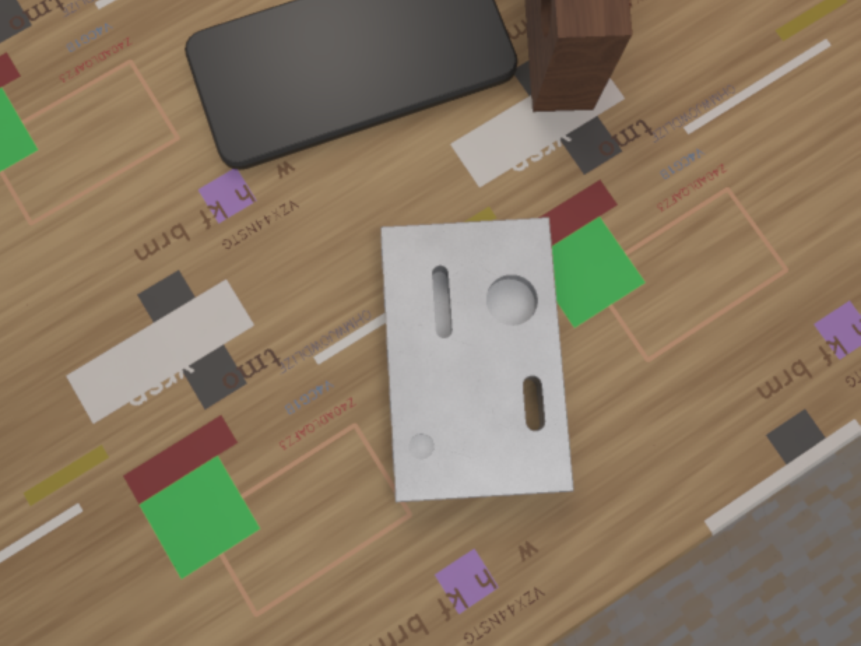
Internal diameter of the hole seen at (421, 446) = 11 mm
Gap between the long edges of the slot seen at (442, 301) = 8 mm
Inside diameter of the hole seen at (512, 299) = 23 mm
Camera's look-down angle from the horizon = 80°
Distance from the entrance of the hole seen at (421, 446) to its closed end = 3 mm
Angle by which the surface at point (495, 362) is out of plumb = 90°
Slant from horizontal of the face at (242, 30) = 0°
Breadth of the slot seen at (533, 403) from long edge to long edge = 9 mm
